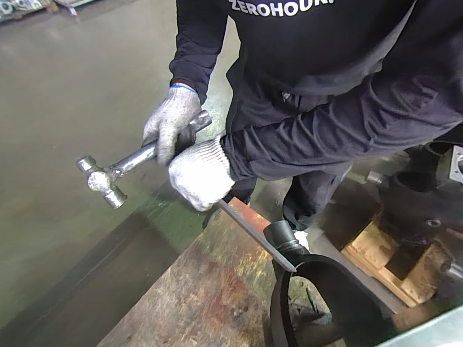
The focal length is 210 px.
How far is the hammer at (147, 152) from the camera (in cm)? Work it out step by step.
Edges: (82, 172), (212, 121)
Physical span across the line of sight ≈ 23.3 cm
Span in the image = √((212 - 82)² + (172 - 121)²) = 140 px
Distance = focal length · physical span / span in the image = 210 · 23.3 / 140 = 35.0 cm
